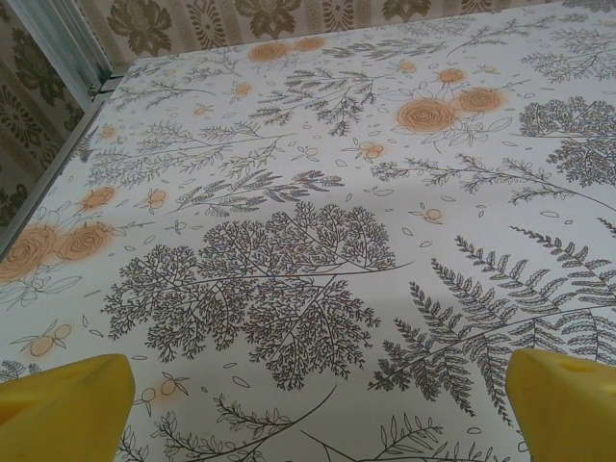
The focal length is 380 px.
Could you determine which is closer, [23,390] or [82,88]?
[23,390]

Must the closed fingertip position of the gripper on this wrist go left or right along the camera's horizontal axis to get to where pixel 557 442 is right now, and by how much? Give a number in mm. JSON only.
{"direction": "right", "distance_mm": 48}

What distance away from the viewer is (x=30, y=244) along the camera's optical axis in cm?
23.8

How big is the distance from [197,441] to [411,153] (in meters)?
0.197

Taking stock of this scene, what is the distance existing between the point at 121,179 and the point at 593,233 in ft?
0.956

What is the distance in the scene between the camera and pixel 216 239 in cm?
21.9

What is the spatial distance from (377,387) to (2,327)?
199mm

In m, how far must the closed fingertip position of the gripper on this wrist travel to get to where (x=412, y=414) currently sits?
0.075

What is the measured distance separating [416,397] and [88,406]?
0.387ft

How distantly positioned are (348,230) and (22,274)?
0.196m

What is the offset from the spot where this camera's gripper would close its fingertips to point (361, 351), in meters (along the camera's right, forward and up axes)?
(0.020, 0.071, -0.018)

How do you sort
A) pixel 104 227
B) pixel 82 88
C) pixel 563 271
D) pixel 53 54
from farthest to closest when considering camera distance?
pixel 82 88, pixel 53 54, pixel 104 227, pixel 563 271

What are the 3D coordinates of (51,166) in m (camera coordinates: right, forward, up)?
(-0.227, 0.324, 0.056)

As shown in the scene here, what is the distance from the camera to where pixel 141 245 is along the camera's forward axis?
0.734 ft

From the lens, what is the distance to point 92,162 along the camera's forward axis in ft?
0.942

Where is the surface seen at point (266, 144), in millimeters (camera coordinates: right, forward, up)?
(-32, 269, 62)

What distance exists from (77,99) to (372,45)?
0.333m

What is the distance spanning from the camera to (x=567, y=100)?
0.254 metres

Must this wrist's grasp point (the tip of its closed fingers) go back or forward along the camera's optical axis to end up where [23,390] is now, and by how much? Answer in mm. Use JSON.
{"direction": "back", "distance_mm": 21}

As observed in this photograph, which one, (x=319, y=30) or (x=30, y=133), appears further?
(x=319, y=30)

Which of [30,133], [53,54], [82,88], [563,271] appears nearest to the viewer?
[563,271]

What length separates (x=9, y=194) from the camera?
331 mm

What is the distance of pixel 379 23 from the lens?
39.8 cm

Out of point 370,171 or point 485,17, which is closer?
point 370,171

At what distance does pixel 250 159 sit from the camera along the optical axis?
0.261 meters

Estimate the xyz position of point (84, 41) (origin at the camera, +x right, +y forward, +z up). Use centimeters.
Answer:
(-24.7, 40.4, 20.7)

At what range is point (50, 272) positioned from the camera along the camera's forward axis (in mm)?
220
